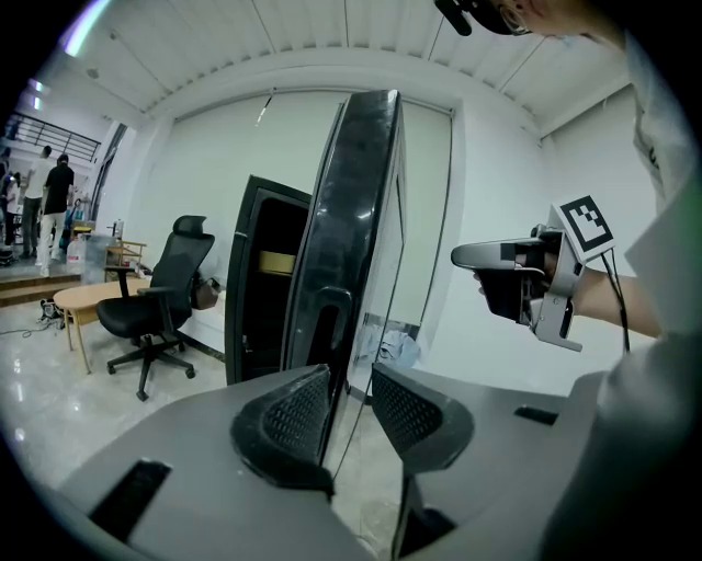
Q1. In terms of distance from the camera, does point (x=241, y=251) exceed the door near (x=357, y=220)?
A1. yes

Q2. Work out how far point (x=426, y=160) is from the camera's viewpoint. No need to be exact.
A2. Roughly 107 cm from the viewpoint.

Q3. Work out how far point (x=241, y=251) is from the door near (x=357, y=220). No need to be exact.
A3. They're about 25 cm apart.

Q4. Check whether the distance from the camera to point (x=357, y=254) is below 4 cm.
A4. no

